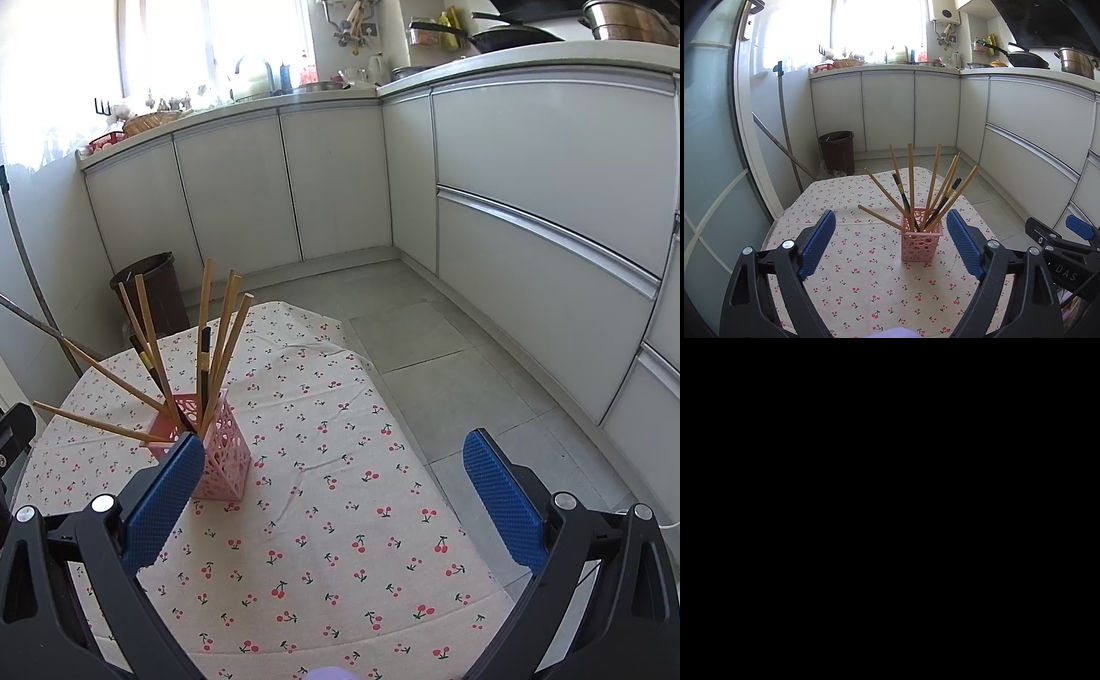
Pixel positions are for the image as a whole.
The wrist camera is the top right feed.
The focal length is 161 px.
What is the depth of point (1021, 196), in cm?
65.3
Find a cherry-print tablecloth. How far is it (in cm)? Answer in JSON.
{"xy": [866, 286], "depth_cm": 25.6}
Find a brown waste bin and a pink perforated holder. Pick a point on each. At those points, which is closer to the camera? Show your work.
Brown waste bin: at (837, 151), depth ≈ 100.6 cm
Pink perforated holder: at (921, 242), depth ≈ 27.2 cm
Compare the depths: 27.2 < 100.6
Closer to the camera: pink perforated holder
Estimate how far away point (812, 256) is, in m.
0.07
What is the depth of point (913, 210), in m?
0.30
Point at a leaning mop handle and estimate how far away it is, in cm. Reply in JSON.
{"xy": [784, 125], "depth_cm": 57.4}
